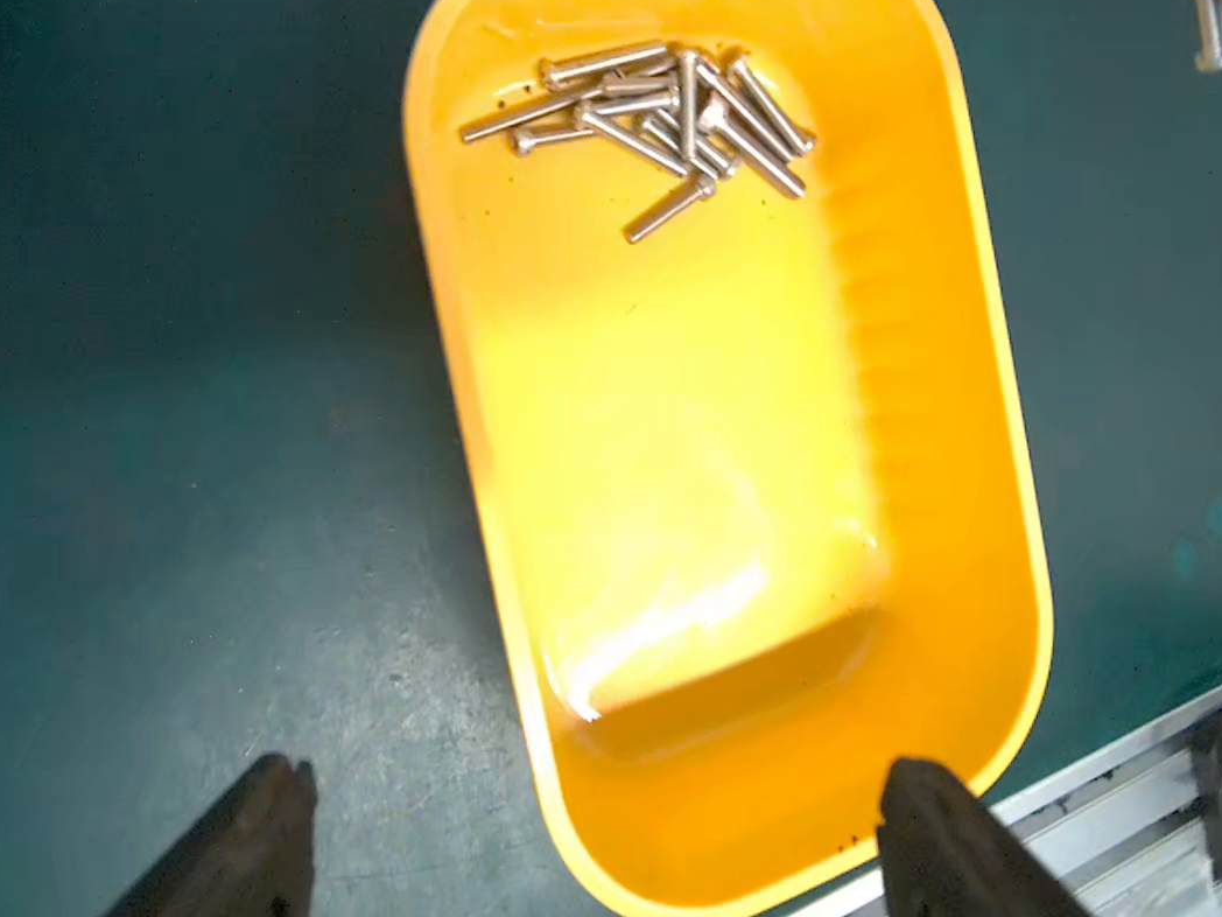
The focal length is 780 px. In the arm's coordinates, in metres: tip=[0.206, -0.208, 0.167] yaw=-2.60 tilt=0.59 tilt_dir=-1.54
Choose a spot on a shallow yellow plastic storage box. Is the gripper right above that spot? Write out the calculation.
Shallow yellow plastic storage box: at (739, 411)
Where the gripper would land: (443, 559)
Offset right in the image ≈ 0.101 m
Offset up in the image ≈ 0.043 m
Image right, in the arm's axes = (cos(yaw), sin(yaw)) = (cos(-2.60), sin(-2.60)) = (-0.857, -0.516)
Image up, in the arm's axes = (-sin(yaw), cos(yaw)) = (0.516, -0.857)
Move = offset right · image right + offset up · image up = 0.101 · (-0.857, -0.516) + 0.043 · (0.516, -0.857) = (-0.064, -0.089) m
Goal = tip + move = (0.206, -0.208) + (-0.064, -0.089) = (0.142, -0.297) m
Distance to move = √((-0.064)² + (-0.089)²) = 0.110 m
Lined up (within 0.02 m)? 0.110 ≥ 0.02, so no
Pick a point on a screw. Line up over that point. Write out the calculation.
Screw: at (700, 188)
Where the gripper would land: (443, 559)
Offset right in the image ≈ 0.083 m
Offset up in the image ≈ 0.112 m
Image right, in the arm's axes = (cos(yaw), sin(yaw)) = (cos(-2.60), sin(-2.60)) = (-0.857, -0.516)
Image up, in the arm's axes = (-sin(yaw), cos(yaw)) = (0.516, -0.857)
Move = offset right · image right + offset up · image up = 0.083 · (-0.857, -0.516) + 0.112 · (0.516, -0.857) = (-0.013, -0.139) m
Goal = tip + move = (0.206, -0.208) + (-0.013, -0.139) = (0.193, -0.347) m
Distance to move = √((-0.013)² + (-0.139)²) = 0.140 m
Already lined up (within 0.02 m)? 0.140 ≥ 0.02, so no
